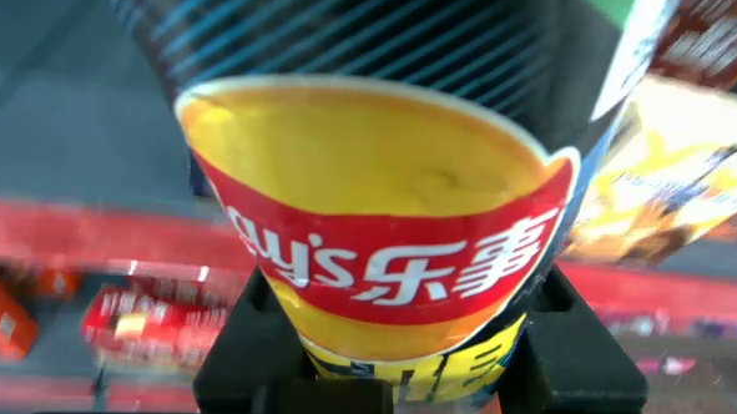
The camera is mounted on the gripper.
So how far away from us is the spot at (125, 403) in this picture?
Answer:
About 21.6 inches.
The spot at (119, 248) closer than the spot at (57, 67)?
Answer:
Yes.
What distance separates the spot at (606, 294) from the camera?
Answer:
About 13.3 inches.
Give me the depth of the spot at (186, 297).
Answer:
About 21.7 inches.
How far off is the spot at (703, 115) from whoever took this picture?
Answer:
About 9.4 inches.
